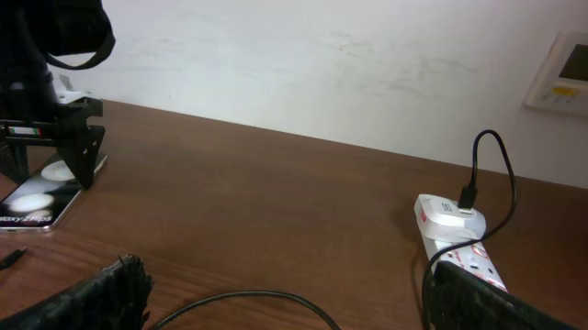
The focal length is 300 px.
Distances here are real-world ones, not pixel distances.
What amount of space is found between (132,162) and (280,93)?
29.8cm

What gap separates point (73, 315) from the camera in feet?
0.210

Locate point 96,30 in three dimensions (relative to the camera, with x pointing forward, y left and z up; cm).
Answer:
(32.6, 21.5, 14.8)

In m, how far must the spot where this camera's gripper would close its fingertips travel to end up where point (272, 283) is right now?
0.220

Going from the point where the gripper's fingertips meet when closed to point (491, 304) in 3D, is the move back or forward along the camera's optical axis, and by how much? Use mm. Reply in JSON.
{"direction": "back", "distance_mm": 27}

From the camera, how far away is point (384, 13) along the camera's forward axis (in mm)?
503

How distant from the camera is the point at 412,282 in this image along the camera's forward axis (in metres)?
0.319

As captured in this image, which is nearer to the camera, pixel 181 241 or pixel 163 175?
pixel 181 241

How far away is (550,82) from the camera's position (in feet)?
1.643

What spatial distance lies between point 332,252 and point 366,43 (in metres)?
0.377

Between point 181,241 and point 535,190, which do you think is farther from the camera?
point 535,190

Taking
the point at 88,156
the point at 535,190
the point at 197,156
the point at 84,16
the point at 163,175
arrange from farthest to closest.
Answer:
the point at 535,190 → the point at 197,156 → the point at 163,175 → the point at 88,156 → the point at 84,16

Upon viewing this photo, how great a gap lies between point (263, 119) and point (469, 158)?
42.6 cm

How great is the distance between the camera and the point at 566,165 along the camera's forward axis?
0.572 m

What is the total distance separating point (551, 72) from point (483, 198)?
23.9 centimetres

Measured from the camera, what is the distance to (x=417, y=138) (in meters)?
0.596

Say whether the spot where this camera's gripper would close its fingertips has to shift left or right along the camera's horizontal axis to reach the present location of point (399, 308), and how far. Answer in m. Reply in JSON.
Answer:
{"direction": "right", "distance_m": 0.106}

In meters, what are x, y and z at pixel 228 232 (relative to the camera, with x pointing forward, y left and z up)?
(0.351, 0.074, -0.081)

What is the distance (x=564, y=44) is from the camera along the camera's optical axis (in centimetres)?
47.7

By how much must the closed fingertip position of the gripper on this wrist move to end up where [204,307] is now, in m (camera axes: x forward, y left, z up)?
(0.170, 0.077, -0.094)

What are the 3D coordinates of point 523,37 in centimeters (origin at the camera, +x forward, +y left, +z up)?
(48.6, -38.2, 21.0)

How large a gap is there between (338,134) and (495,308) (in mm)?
561

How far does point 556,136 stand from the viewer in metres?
0.550

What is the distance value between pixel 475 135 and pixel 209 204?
0.509 m

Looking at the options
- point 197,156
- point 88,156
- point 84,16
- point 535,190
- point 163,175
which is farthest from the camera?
point 535,190

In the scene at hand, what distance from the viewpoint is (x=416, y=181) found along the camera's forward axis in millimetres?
525

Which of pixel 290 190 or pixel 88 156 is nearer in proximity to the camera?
pixel 88 156
